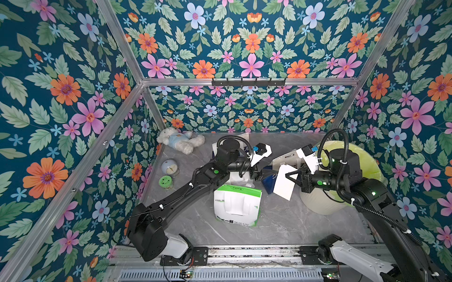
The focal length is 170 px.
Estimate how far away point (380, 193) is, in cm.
42.2
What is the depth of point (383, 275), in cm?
45.8
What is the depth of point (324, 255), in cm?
66.0
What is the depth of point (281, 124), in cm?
120.3
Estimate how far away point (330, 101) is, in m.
1.074
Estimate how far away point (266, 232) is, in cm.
82.3
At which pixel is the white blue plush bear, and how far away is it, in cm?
(181, 141), 106.8 cm
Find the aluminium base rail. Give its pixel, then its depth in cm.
(276, 257), 75.7 cm
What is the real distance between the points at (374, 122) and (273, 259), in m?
0.828
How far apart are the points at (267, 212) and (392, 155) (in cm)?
63.1
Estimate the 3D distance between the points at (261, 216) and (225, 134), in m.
0.635
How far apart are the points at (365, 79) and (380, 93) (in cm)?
13.9
